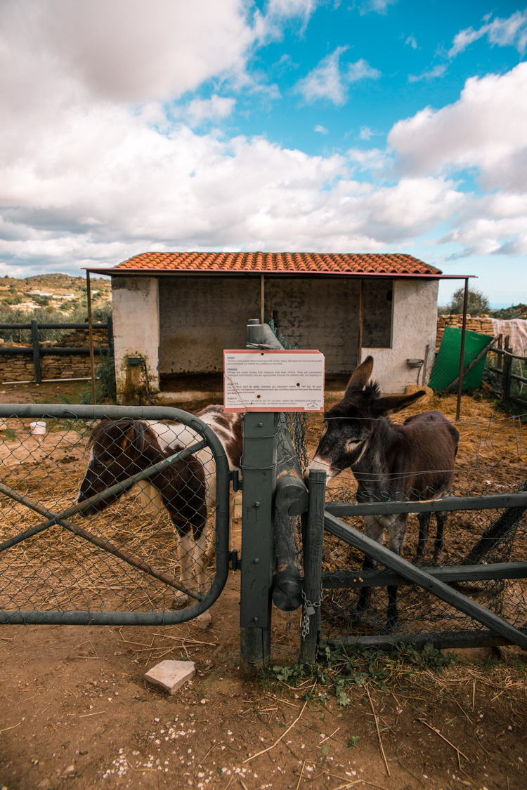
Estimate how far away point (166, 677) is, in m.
2.29
